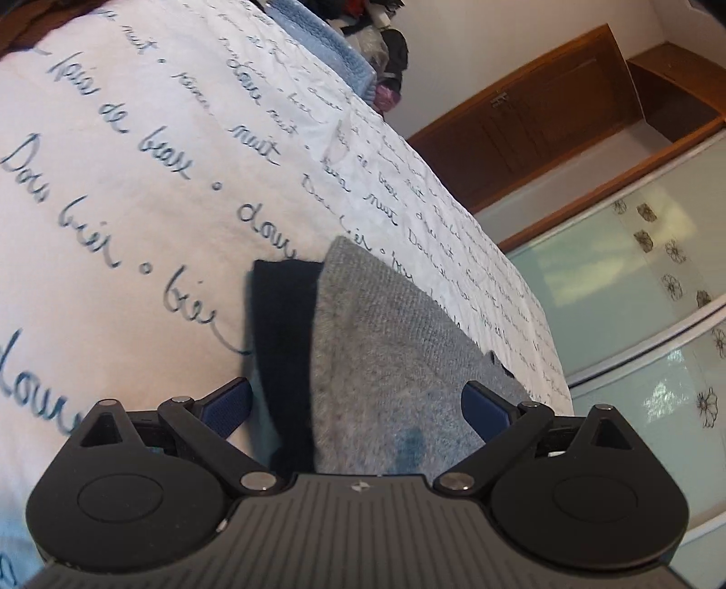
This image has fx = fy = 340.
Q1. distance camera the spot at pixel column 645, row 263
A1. 1035mm

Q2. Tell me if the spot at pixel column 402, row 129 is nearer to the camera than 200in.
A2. yes

